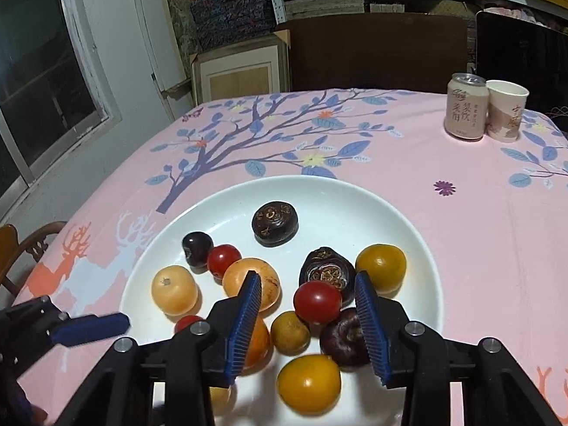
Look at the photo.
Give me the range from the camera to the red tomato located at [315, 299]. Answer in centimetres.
Roughly 15.8 cm.
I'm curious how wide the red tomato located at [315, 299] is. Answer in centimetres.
Roughly 3.0 cm.
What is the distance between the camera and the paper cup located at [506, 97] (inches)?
Roughly 10.9 in.
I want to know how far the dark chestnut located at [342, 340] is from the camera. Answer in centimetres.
Roughly 15.3 cm.
